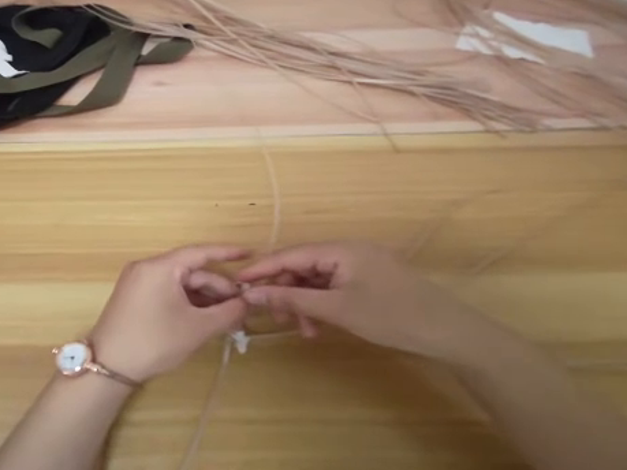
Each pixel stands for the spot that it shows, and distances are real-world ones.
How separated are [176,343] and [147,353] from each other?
1.7 centimetres

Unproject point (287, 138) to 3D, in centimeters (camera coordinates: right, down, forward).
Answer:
(-1.8, -11.9, 42.4)

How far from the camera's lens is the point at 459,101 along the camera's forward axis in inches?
19.78

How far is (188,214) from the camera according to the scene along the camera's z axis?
35.0cm

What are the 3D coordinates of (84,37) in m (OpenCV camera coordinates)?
(-0.235, -0.289, 0.396)

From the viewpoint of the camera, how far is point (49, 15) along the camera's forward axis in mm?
392

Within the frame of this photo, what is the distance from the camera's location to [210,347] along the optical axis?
302 millimetres

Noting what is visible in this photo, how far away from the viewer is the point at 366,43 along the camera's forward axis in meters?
0.53

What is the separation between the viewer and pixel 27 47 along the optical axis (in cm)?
36.8

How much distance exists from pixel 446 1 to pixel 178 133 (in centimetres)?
45.8

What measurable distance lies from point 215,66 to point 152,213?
0.25 meters

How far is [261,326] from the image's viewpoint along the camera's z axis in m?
0.30

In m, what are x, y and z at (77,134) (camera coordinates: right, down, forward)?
(-0.208, -0.118, 0.355)

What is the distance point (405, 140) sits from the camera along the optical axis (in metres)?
0.46

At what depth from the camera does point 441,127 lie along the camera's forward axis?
48.3 centimetres
